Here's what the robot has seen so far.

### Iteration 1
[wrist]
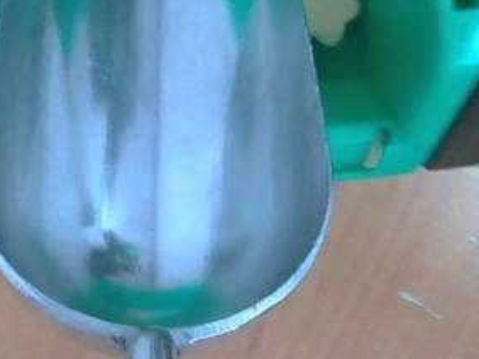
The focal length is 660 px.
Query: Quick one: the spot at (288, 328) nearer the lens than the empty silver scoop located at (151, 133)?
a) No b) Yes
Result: a

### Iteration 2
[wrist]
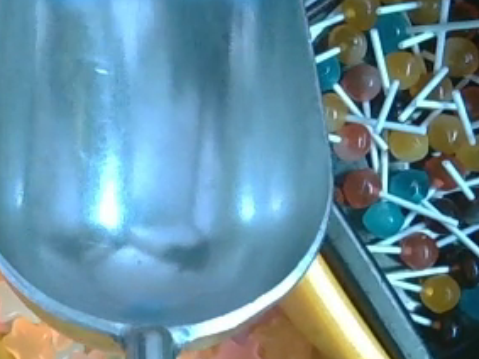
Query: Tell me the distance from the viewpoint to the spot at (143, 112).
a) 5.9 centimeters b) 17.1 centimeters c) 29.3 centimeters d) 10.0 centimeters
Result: d

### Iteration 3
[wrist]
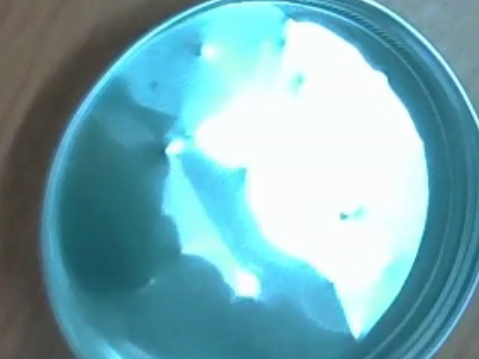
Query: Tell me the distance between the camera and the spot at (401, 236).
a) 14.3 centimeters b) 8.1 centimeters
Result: a
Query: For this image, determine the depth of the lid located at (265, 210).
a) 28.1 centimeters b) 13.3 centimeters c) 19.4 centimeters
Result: b
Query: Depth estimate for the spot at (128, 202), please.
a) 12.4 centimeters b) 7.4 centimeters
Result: a

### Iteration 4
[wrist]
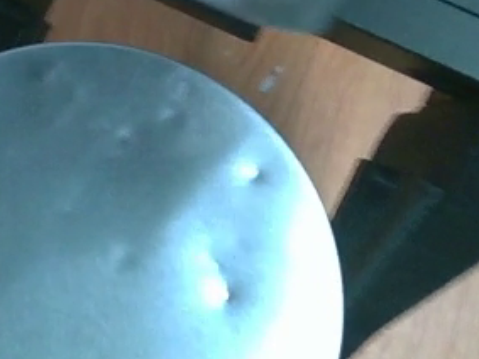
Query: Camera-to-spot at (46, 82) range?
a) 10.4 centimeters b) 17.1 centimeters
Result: a
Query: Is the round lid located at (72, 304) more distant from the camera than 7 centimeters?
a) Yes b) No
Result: a

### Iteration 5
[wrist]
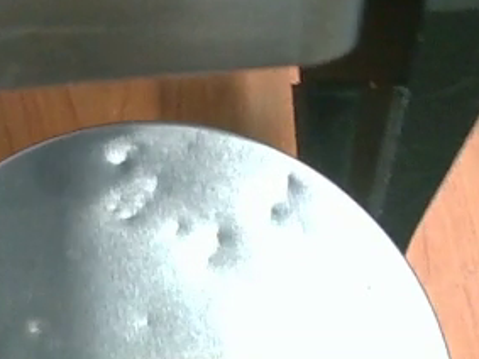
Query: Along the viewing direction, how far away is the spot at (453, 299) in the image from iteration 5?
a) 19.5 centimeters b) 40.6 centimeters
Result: a
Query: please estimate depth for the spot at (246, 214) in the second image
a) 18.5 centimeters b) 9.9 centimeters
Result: b
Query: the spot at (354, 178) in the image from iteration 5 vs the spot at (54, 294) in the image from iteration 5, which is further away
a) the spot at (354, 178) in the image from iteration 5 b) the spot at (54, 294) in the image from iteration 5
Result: a
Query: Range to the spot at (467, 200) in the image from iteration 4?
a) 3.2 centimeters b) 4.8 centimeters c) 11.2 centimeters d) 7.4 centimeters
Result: c
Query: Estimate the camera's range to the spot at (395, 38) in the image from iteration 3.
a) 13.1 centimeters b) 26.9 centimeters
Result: a
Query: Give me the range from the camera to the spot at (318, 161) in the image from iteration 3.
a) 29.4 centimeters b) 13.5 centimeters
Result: b
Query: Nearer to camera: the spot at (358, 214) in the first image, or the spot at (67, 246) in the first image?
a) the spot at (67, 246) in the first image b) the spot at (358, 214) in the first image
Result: a
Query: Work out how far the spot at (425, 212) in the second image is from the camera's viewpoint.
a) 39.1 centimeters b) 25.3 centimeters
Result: b
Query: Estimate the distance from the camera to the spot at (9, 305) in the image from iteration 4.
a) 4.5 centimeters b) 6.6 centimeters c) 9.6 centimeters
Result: c
